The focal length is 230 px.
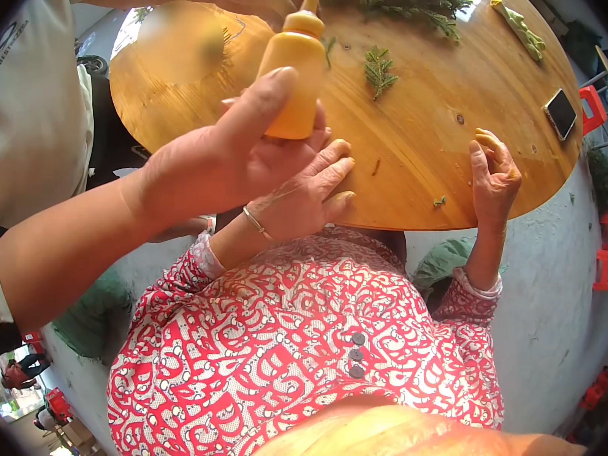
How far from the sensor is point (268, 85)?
12.5cm

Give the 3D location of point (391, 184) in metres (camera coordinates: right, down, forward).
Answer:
(0.107, -0.053, 0.268)

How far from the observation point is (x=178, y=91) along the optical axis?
0.30m

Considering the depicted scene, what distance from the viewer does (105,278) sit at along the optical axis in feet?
3.33

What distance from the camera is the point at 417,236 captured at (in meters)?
1.01

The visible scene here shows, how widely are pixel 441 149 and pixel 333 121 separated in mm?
150

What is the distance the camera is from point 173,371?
13.6 centimetres

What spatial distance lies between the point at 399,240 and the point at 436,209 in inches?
9.63

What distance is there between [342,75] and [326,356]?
13.22 inches

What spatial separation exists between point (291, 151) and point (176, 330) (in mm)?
181

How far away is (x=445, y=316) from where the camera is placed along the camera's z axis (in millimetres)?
311

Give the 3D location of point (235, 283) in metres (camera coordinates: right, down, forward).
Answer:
(-0.073, 0.059, 0.238)

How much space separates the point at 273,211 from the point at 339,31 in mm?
304

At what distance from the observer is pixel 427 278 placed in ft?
2.10

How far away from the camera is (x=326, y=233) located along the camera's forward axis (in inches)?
19.88

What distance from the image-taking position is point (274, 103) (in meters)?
0.13

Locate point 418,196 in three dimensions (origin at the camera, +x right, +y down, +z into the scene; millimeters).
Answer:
(142, -40, 265)
